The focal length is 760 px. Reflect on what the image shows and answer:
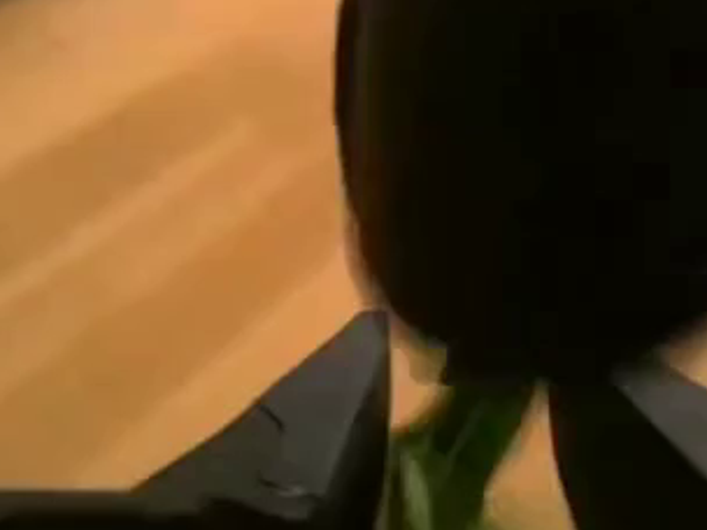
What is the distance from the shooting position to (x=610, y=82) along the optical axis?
2.73 inches

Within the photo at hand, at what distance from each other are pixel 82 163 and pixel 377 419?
1.137 feet

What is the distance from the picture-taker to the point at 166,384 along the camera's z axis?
35.8 centimetres

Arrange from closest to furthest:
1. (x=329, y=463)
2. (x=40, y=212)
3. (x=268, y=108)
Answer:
1. (x=329, y=463)
2. (x=40, y=212)
3. (x=268, y=108)

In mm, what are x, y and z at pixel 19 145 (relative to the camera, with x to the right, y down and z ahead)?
(-172, -62, 391)

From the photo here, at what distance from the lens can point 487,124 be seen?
2.87 inches

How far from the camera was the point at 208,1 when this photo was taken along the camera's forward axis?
1.542ft

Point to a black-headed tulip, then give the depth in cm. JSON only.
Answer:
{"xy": [561, 68], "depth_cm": 7.0}

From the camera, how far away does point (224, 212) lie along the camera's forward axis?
40.6 cm

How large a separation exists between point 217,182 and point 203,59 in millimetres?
88

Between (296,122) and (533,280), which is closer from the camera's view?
(533,280)

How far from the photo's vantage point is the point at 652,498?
61 mm

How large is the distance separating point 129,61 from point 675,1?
0.411m

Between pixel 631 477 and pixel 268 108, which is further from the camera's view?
pixel 268 108

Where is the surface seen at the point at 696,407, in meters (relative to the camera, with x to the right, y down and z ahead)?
(0.034, 0.014, 0.073)

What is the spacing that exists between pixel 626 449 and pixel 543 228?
2.3cm

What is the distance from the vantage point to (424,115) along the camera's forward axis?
0.074 metres

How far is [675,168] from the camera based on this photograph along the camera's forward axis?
0.233 feet
